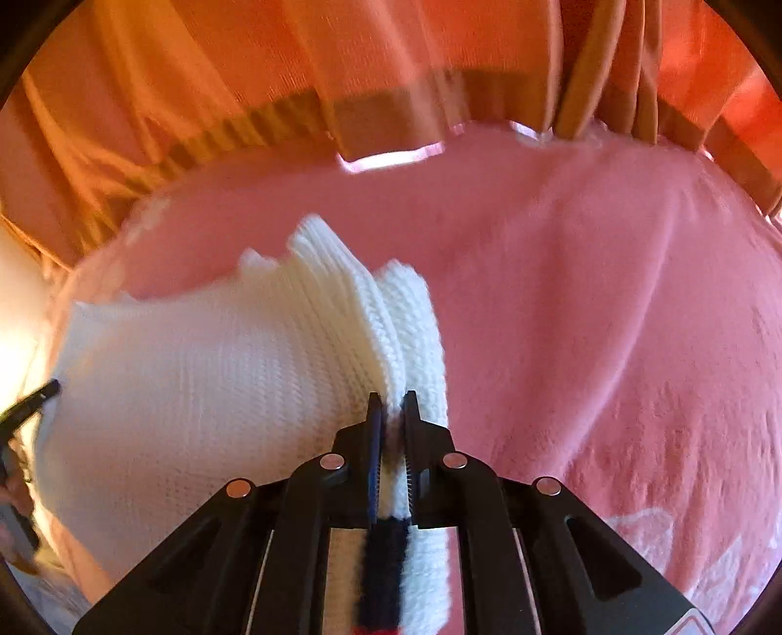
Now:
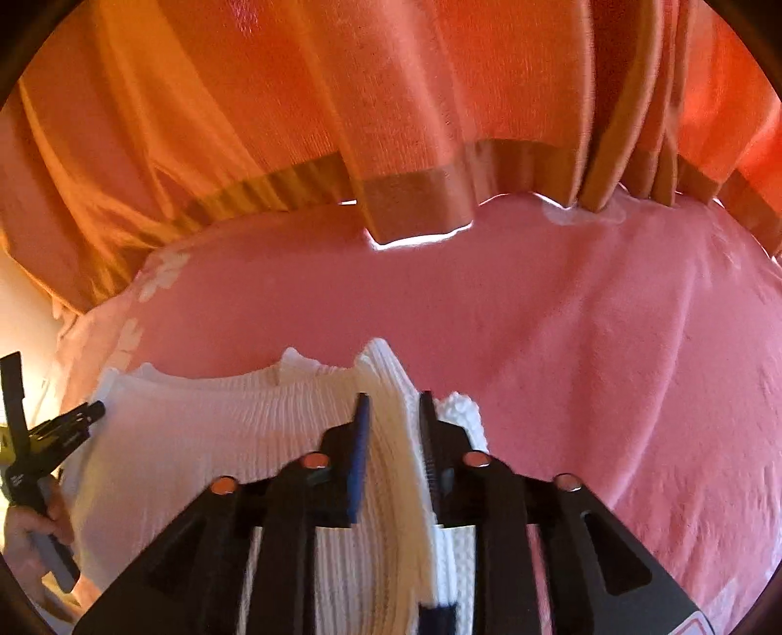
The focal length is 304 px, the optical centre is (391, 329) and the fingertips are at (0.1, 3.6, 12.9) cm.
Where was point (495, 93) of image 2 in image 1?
[463, 27]
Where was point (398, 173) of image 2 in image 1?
[364, 92]
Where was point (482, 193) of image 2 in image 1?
[453, 117]
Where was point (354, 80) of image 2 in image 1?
[322, 8]
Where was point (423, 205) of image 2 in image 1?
[389, 122]
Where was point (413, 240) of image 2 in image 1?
[382, 159]
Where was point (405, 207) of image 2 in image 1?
[372, 124]
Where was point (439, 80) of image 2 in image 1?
[404, 11]
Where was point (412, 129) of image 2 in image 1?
[375, 50]
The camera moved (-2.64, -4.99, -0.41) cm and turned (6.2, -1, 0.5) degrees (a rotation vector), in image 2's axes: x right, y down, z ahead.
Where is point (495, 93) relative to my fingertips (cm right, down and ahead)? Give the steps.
Match in image 1: (463, 27)
Lens distortion: too large to triangulate
Estimated depth: about 18.8 cm
Right of the camera: about 8.8 cm
Down from the camera: about -20.1 cm
Offset = (right, down, depth) - fingertips = (8.8, -20.1, 18.8) - (0.1, 3.6, 12.9) = (8.7, -23.7, 5.9) cm
If I closed now, would that point be between the fingertips? no
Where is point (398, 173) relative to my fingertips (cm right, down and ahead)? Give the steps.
Match in image 1: (364, 92)
Lens distortion: too large to triangulate
Estimated depth: about 22.1 cm
Right of the camera: about 0.6 cm
Down from the camera: about -12.5 cm
Offset = (right, down, depth) - fingertips = (0.6, -12.5, 22.1) - (0.1, 3.6, 12.9) = (0.5, -16.1, 9.2) cm
If I closed now, would that point be between the fingertips? no
